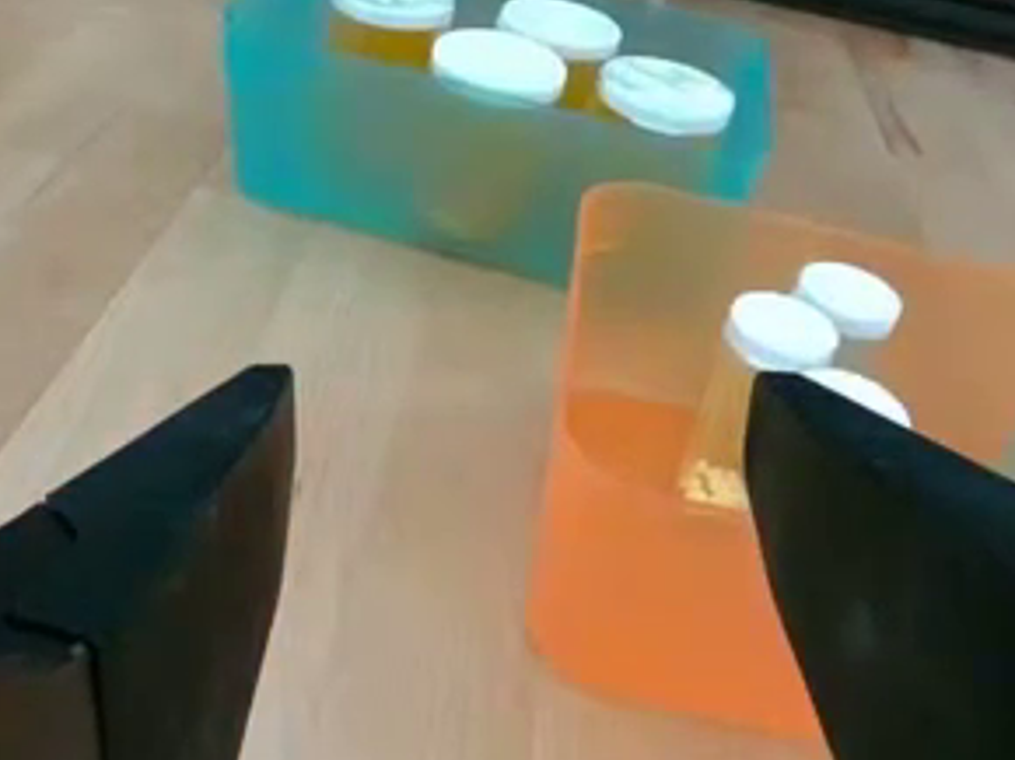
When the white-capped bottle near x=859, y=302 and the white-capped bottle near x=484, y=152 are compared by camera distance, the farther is the white-capped bottle near x=484, y=152.
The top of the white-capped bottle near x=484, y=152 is 0.069 m above the table.
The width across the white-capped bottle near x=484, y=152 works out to 0.038 m.
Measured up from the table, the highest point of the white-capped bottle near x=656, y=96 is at 0.070 m.
